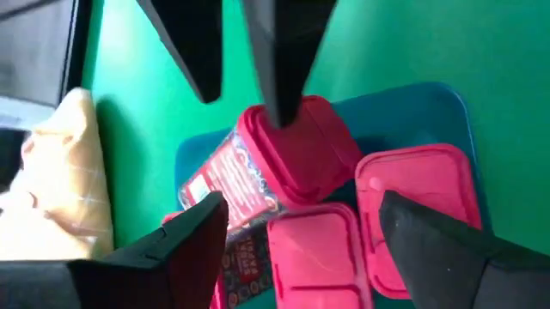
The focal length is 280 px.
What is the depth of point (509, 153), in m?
0.174
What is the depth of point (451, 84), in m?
0.191
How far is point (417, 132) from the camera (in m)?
0.196
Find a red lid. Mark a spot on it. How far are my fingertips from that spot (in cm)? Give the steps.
Where the fingertips would meet: pixel (303, 205), depth ~ 11.0 cm
Red lid: pixel (315, 248), depth ~ 13.2 cm
Forward = object depth - fingertip depth = 13.2 - 11.0 = 2.2 cm
Right of the fingertips ~ 0.8 cm
Down from the fingertips ~ 2.4 cm
Total distance = sqrt(forward**2 + right**2 + down**2) = sqrt(2.2**2 + 0.8**2 + 2.4**2) = 3.4 cm
